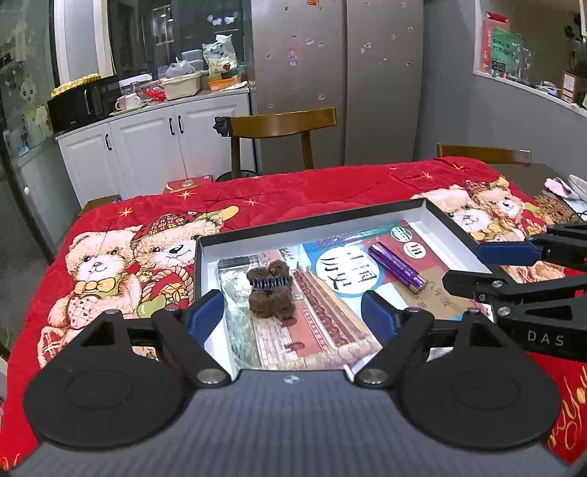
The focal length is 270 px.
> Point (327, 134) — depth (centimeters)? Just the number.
134.7
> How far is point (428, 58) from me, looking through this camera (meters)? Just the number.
1.184
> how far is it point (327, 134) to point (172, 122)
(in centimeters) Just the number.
91.5
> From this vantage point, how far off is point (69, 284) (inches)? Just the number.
11.3
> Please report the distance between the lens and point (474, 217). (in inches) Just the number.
15.3
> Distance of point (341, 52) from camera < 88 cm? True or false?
false
